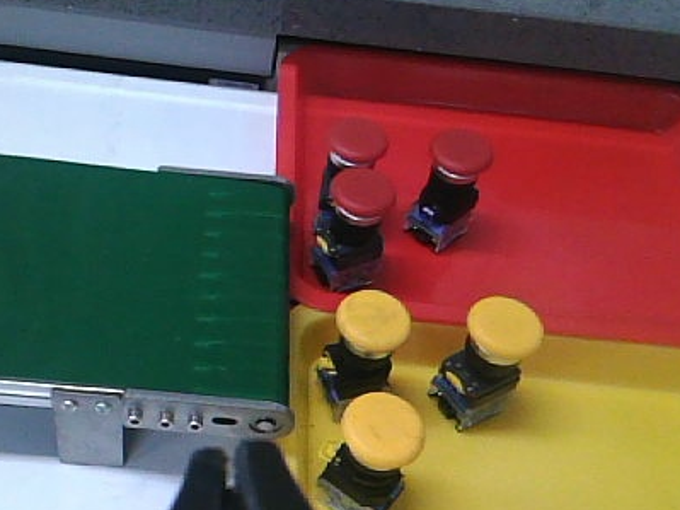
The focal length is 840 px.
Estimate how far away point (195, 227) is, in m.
0.460
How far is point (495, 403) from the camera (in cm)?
45.8
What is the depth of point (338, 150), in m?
0.501
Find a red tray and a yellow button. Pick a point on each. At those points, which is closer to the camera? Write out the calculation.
Red tray: at (619, 220), depth ≈ 59.0 cm
Yellow button: at (380, 422), depth ≈ 38.4 cm
Comparison: 38.4 < 59.0
Answer: yellow button
